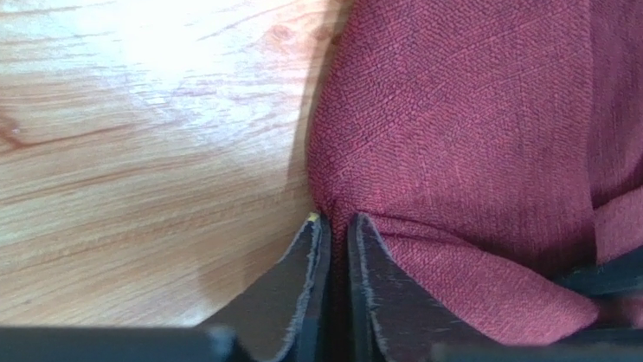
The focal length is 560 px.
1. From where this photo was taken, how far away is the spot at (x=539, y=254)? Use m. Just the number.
0.210
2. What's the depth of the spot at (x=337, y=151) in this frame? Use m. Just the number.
0.143
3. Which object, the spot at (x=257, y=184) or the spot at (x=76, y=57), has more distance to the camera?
spot at (x=257, y=184)
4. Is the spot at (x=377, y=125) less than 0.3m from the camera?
Yes
